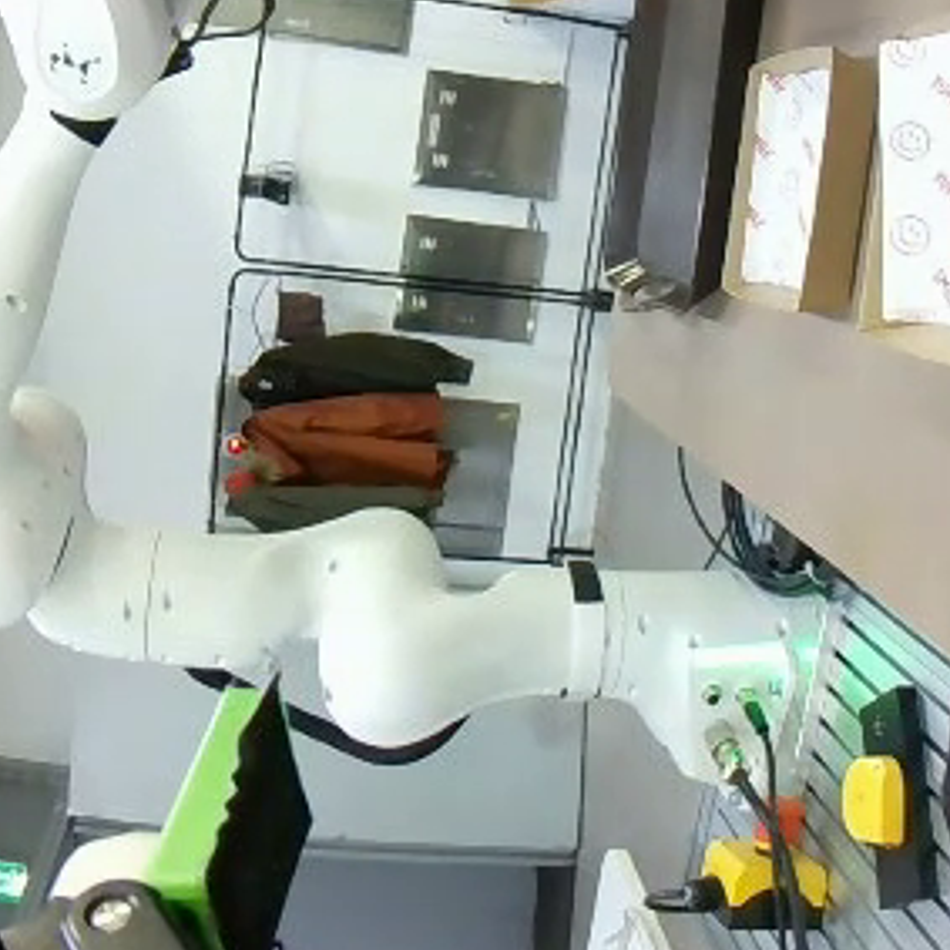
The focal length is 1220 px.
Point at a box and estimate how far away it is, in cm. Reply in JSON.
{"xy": [827, 196], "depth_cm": 63.2}
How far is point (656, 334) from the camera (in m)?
0.995
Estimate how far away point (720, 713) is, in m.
0.980
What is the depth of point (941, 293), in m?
0.524
